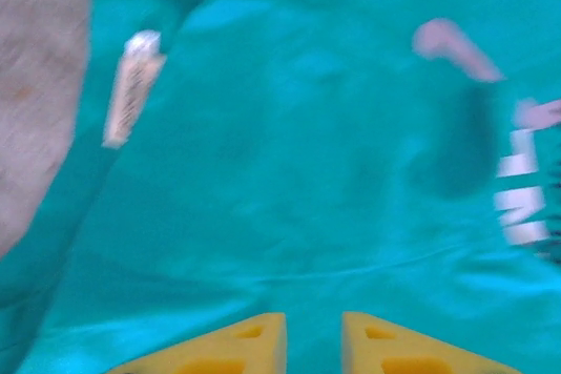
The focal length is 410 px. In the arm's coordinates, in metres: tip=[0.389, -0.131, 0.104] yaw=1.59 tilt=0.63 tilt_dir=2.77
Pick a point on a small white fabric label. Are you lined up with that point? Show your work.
Small white fabric label: pixel (140, 64)
Where the gripper would land, going straight down: (261, 290)
Gap right in the picture ≈ -0.051 m
Gap up in the picture ≈ 0.093 m
Picture right, in the arm's axes = (cos(yaw), sin(yaw)) = (cos(1.59), sin(1.59)) = (-0.019, 1.000)
Picture up, in the arm's axes = (-sin(yaw), cos(yaw)) = (-1.000, -0.019)
Move = gap right × picture right + gap up × picture up = -0.051 × (-0.019, 1.000) + 0.093 × (-1.000, -0.019) = (-0.092, -0.053) m
Target = tip + move = (0.389, -0.131) + (-0.092, -0.053) = (0.297, -0.184) m
Distance to move = √((-0.092)² + (-0.053)²) = 0.106 m
Lined up (within 0.02 m)? 0.106 ≥ 0.02, so no
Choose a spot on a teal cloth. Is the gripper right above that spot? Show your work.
Teal cloth: pixel (304, 173)
Where the gripper would land, going straight down: (261, 290)
Gap right in the picture ≈ 0.018 m
Gap up in the picture ≈ 0.050 m
Picture right, in the arm's axes = (cos(yaw), sin(yaw)) = (cos(1.59), sin(1.59)) = (-0.019, 1.000)
Picture up, in the arm's axes = (-sin(yaw), cos(yaw)) = (-1.000, -0.019)
Move = gap right × picture right + gap up × picture up = 0.018 × (-0.019, 1.000) + 0.050 × (-1.000, -0.019) = (-0.050, 0.017) m
Target = tip + move = (0.389, -0.131) + (-0.050, 0.017) = (0.339, -0.114) m
Distance to move = √((-0.050)² + 0.017²) = 0.053 m
Lined up (within 0.02 m)? 0.053 ≥ 0.02, so no
